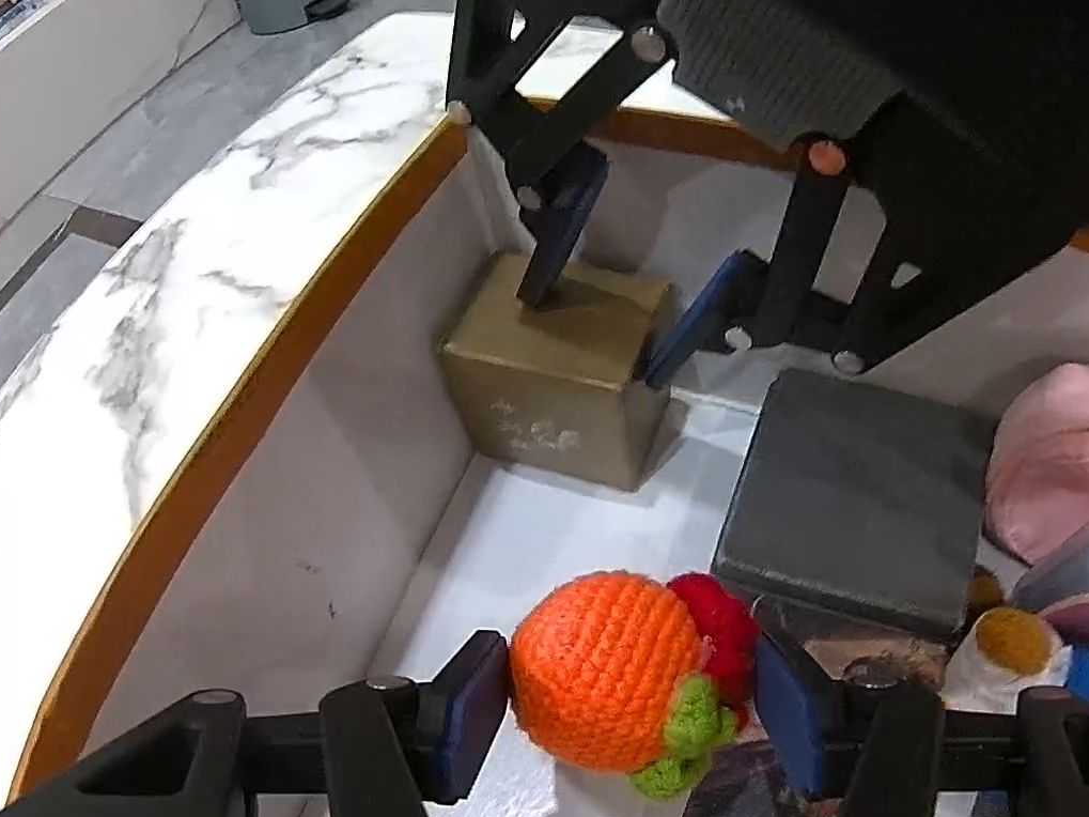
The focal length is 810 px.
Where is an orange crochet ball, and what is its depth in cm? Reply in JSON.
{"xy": [601, 652], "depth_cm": 14.8}
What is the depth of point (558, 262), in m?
0.23
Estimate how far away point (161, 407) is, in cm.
31.3
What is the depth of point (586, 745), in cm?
14.6
